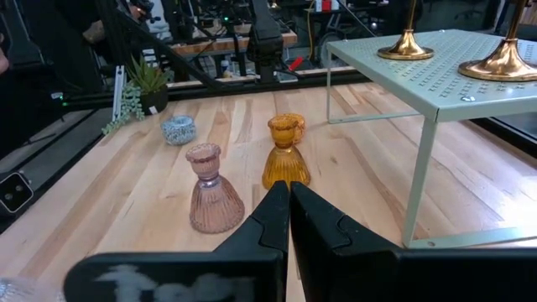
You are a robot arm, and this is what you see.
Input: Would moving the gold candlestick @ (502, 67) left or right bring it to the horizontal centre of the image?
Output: left
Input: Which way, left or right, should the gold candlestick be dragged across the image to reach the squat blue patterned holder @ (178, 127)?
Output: left
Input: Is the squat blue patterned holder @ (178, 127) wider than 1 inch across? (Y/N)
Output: Y
